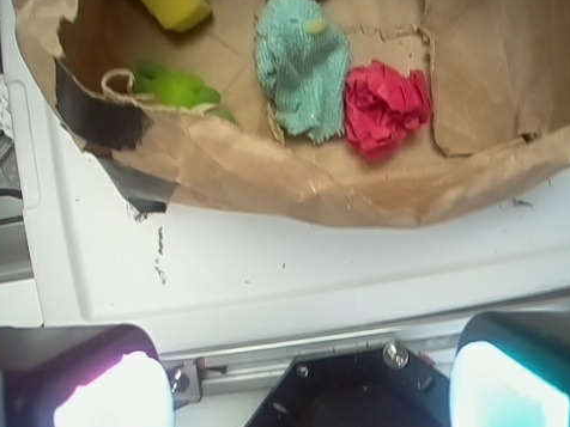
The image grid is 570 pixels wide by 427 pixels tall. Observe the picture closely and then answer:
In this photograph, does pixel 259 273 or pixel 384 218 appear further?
pixel 259 273

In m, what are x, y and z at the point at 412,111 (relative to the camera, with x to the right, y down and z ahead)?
(0.070, -0.056, 0.213)

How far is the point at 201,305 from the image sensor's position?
266 millimetres

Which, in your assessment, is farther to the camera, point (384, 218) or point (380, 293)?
point (380, 293)

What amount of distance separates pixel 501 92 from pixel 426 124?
0.055 m

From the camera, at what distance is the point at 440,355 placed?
0.257 metres

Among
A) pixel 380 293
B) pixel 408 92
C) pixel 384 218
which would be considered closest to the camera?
pixel 384 218

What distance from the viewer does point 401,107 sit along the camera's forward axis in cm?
20.5

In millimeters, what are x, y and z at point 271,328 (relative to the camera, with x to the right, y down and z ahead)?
(-9, 76, 263)

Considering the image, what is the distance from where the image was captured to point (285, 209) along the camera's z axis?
0.143 m

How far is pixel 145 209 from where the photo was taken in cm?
26.6

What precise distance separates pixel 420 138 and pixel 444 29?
73 mm

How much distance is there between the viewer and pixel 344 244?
0.859 feet

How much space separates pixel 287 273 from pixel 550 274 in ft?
0.580

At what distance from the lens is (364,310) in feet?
0.853

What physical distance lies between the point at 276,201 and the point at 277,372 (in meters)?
0.166

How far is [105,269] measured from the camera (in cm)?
27.0

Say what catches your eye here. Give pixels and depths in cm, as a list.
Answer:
- blue cloth (301,67): 21.8 cm
